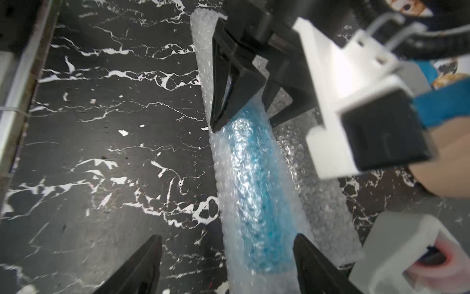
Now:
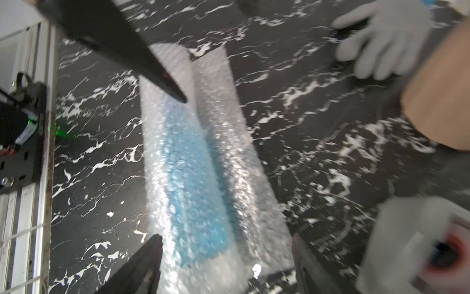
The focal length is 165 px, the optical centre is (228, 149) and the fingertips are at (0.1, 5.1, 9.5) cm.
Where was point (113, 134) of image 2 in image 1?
[145, 48]
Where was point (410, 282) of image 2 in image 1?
[402, 271]
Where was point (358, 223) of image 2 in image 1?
[360, 222]
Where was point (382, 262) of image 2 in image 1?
[378, 254]
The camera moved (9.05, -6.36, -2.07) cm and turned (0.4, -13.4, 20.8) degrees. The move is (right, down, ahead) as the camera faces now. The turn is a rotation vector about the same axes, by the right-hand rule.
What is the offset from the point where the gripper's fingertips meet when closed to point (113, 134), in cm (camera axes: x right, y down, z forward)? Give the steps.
Same point in image 1: (145, 48)
Lens distortion: small
Corrected for the turn = (145, 48) rotated by (-0.4, 13.4, -20.8) degrees = (162, 85)
Shift in x = 162 - 113 = 49 px
Pixels from centre = 162 - 228 = -66 px
Depth = (focal length * move right - pixels from centre * move ahead) / shift = (165 * 9.05 - (-66) * (-2.07)) / 49 = (1493.25 - 136.62) / 49 = 1356.63 / 49 = 27.7 cm
Right of the camera = (x - centre x) * depth / focal length = (113 - 228) * 27.7 / 165 = -19.3 cm
Down from the camera = (y - centre y) * depth / focal length = (134 - 149) * 27.7 / 165 = -2.5 cm
From the fingertips = (right, down, depth) - fingertips = (-19.3, -2.5, 27.7) - (0.1, 5.1, 9.5) = (-19.4, -7.6, 18.2) cm
Is that point where the fingertips would close? no
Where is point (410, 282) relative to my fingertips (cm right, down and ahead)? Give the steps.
Same point in image 1: (402, 271)
Lens distortion: small
Corrected for the turn = (402, 271) rotated by (-0.4, 13.4, -20.8) degrees = (569, 216)
Shift in x = 569 - 410 = 159 px
Pixels from centre = 569 - 228 = 341 px
Depth = (focal length * move right - pixels from centre * move ahead) / shift = (165 * 9.05 - 341 * (-2.07)) / 159 = (1493.25 - (-705.87)) / 159 = 2199.12 / 159 = 13.8 cm
Right of the camera: about 15.3 cm
Down from the camera: about 10.4 cm
From the fingertips = (right, down, depth) - fingertips = (15.3, 10.4, 13.8) - (0.1, 5.1, 9.5) = (15.2, 5.3, 4.3) cm
Is that point where the fingertips would close? no
